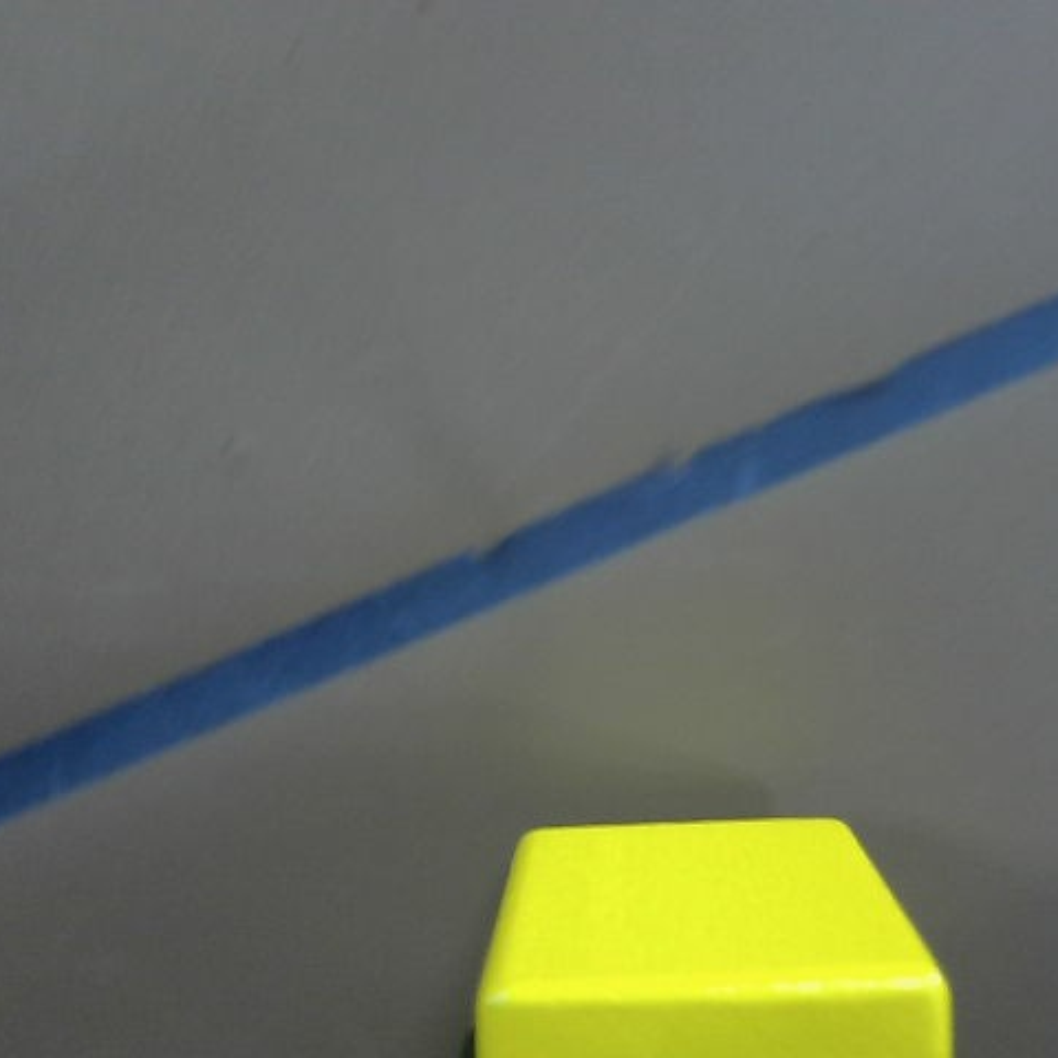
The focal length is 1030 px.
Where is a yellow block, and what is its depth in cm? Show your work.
Pixel: (750, 937)
Endpoints: (494, 938), (920, 938)
Size in pixels = 920 - 494 = 426 px
Real size ≈ 4.9 cm
Depth = focal length · real size / size in pixels = 1030 · 4.9 / 426 = 11.8 cm
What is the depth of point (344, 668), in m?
0.159
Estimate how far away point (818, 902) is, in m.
0.125
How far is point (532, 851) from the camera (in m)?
0.142
